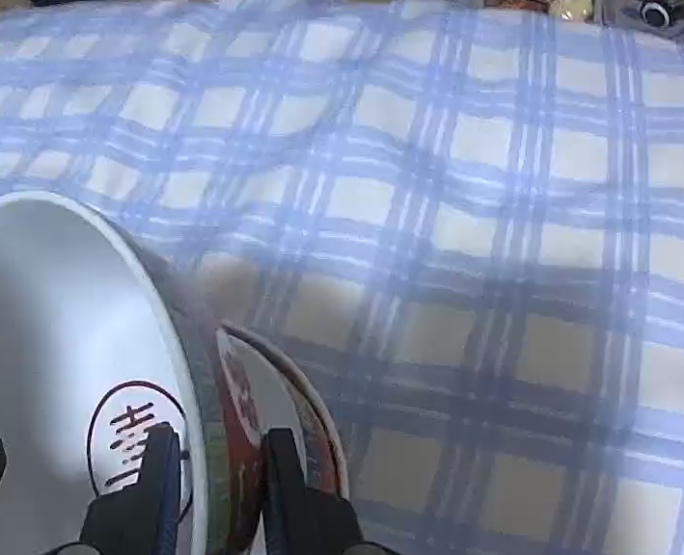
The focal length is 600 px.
<question>For this image, determine the depth of pixel (578, 276). Tell me briefly.</question>
<answer>Around 239 mm.</answer>
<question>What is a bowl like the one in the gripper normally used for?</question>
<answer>It is normally used for holding or serving food.</answer>
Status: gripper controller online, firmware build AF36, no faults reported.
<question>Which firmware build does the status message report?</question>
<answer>Build AF36</answer>
<question>I need to know which of pixel (92, 43) and pixel (399, 114) is farther from the camera. Tell me briefly.</question>
<answer>Probably pixel (92, 43).</answer>
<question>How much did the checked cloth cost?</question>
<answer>I can't tell the cloth's price from the photo.</answer>
<question>Going by depth from the camera, is pixel (58, 515) the nearer one relative to pixel (299, 160)? Write 1 for yes and 0 for no.</question>
<answer>1</answer>
<question>Do you think the bowl at (46, 368) or pixel (621, 480) is closer to the camera? Answer in a sentence.</question>
<answer>The closer one is the bowl at (46, 368).</answer>
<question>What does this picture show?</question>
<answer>A dark gripper holds the rim of a tilted bowl with a white inside, with another bowl beside it, over a blue and white checked cloth.</answer>
